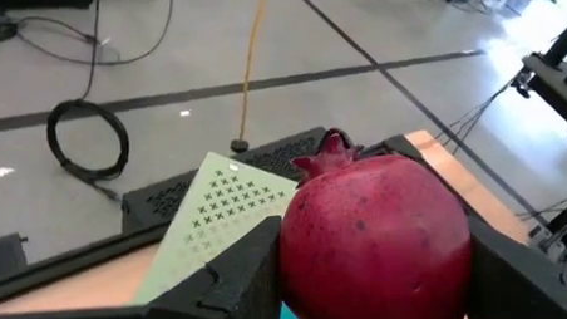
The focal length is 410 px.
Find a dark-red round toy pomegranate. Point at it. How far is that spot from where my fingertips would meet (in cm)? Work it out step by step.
Where the fingertips would meet: pixel (370, 231), depth ≈ 11.0 cm
Dark-red round toy pomegranate: pixel (375, 244), depth ≈ 8.4 cm
Forward = object depth − fingertip depth = 8.4 − 11.0 = -2.6 cm
Right of the fingertips ≈ -0.1 cm
Down from the fingertips ≈ -0.2 cm
Distance = √(forward² + right² + down²) = √((-2.6)² + (-0.1)² + (-0.2)²) = 2.6 cm
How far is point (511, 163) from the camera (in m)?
2.708
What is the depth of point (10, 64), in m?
1.889
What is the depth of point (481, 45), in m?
4.063
